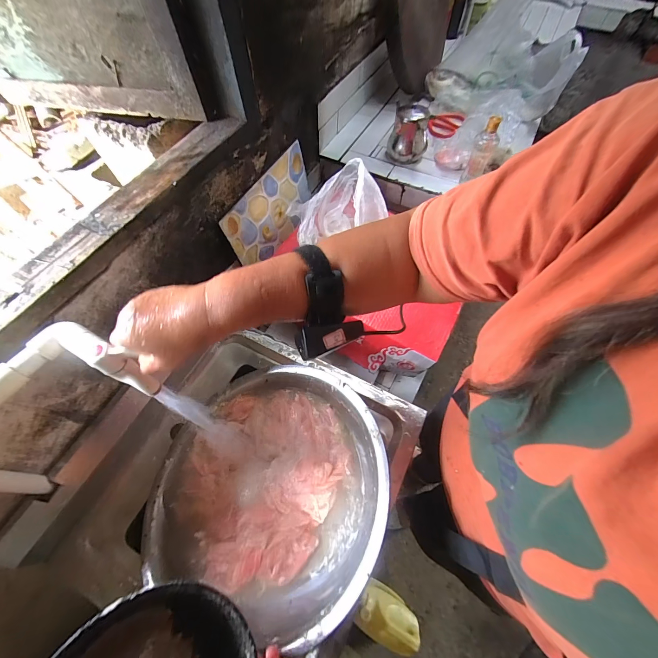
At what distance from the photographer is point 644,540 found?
0.164 metres

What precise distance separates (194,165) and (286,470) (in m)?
0.536

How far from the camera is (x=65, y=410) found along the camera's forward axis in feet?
1.542

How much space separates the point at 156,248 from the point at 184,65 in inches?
11.28

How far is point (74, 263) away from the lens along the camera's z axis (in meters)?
0.403

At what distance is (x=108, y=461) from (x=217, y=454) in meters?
0.194

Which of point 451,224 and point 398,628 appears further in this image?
point 398,628

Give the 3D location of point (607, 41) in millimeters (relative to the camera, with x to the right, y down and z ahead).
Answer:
(1344, -1385, 1484)

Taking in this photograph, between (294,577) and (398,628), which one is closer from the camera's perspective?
(294,577)

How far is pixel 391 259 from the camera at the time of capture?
0.999 feet

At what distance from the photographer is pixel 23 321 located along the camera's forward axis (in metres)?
0.373

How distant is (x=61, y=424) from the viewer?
0.476m

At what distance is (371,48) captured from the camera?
2.794 ft

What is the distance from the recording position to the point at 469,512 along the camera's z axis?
0.383m

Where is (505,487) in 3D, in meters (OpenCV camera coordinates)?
(0.150, 0.135, 0.261)

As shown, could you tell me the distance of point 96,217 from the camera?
0.442 metres

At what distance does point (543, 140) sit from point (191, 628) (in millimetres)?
603

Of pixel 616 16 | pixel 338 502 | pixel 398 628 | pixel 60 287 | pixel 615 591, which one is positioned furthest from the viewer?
pixel 616 16

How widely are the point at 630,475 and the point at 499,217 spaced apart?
0.182 meters

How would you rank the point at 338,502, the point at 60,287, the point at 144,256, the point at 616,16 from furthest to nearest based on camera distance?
the point at 616,16 → the point at 338,502 → the point at 144,256 → the point at 60,287

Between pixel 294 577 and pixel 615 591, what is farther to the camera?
pixel 294 577

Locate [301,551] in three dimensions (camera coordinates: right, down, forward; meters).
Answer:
(-0.044, 0.359, 0.495)

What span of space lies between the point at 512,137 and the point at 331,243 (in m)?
0.725
